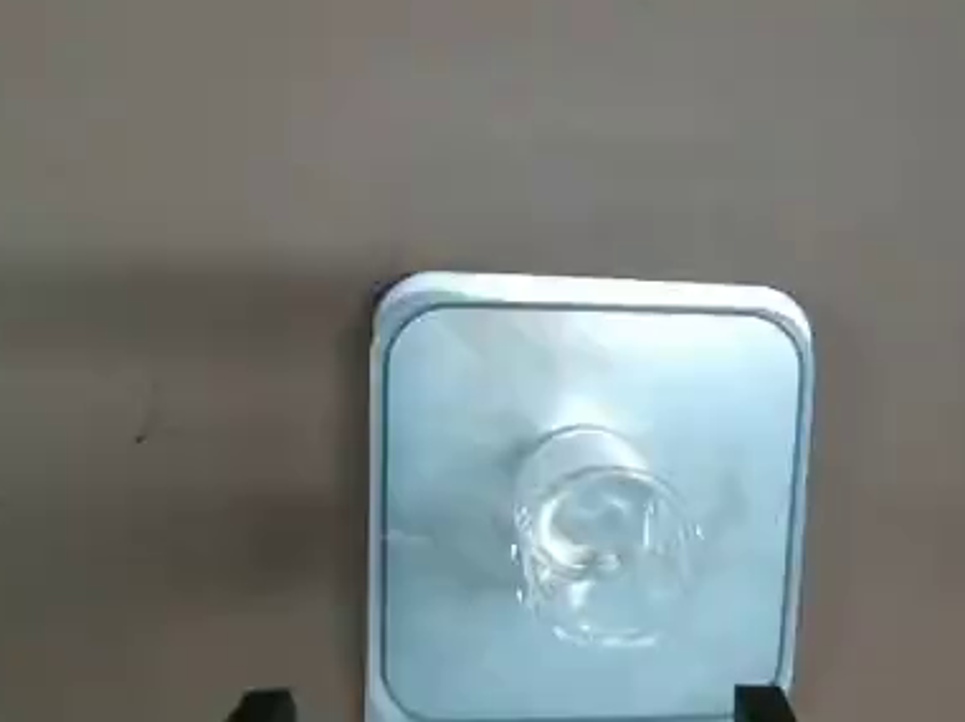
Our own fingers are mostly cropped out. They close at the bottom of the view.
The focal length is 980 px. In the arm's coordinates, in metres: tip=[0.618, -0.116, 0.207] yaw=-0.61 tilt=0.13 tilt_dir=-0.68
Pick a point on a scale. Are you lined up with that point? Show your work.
Scale: pixel (591, 439)
Going straight down, the gripper lands at: (487, 477)
Error right in the picture ~ 0.032 m
Error up in the picture ~ 0.012 m
Picture right, in the arm's axes = (cos(yaw), sin(yaw)) = (cos(-0.61), sin(-0.61)) = (0.820, -0.573)
Picture up, in the arm's axes = (-sin(yaw), cos(yaw)) = (0.573, 0.820)
Move = error right * picture right + error up * picture up = 0.032 * (0.820, -0.573) + 0.012 * (0.573, 0.820) = (0.033, -0.008) m
Target = tip + move = (0.618, -0.116) + (0.033, -0.008) = (0.651, -0.124) m
Length of the move = sqrt(0.033**2 + (-0.008)**2) = 0.034 m
Lined up (within 0.02 m)? 0.034 >= 0.02, so no
